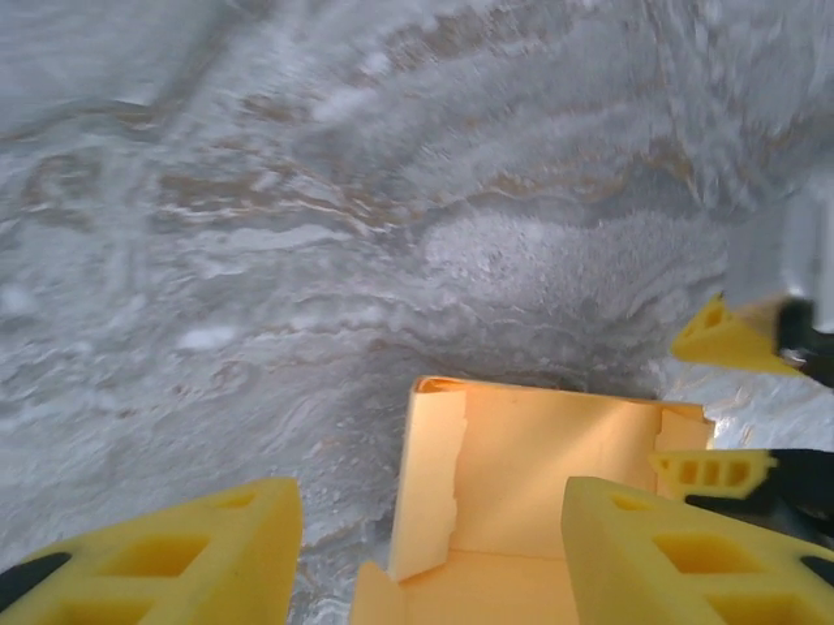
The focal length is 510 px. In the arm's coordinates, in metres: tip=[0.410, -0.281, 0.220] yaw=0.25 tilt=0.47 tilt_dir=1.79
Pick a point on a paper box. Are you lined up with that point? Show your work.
Paper box: at (493, 452)
Where the gripper would land: (426, 390)
Offset right in the image ≈ 0.039 m
Offset up in the image ≈ -0.042 m
Image right, in the arm's axes = (cos(yaw), sin(yaw)) = (cos(0.25), sin(0.25)) = (0.969, 0.247)
Image up, in the arm's axes = (-sin(yaw), cos(yaw)) = (-0.247, 0.969)
Move = offset right · image right + offset up · image up = 0.039 · (0.969, 0.247) + (-0.042) · (-0.247, 0.969) = (0.048, -0.031) m
Goal = tip + move = (0.410, -0.281) + (0.048, -0.031) = (0.458, -0.312) m
Length of the move = √(0.048² + (-0.031)²) = 0.057 m
Lined up (within 0.02 m)? 0.057 ≥ 0.02, so no
